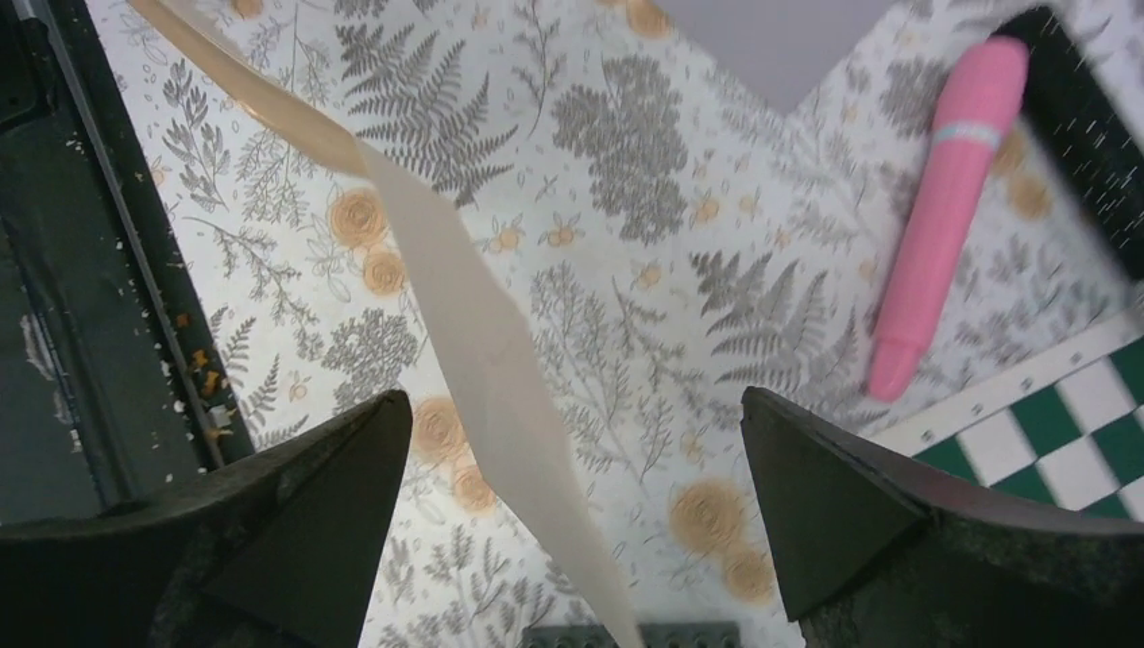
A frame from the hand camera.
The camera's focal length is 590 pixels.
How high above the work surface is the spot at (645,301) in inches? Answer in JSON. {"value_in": 0.0}
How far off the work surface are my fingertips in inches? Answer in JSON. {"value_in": 8.5}
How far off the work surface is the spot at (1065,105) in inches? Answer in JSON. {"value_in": 1.1}
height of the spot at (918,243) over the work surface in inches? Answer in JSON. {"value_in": 0.9}
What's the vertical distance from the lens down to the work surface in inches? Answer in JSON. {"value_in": 14.4}
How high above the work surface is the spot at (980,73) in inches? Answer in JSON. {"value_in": 1.5}
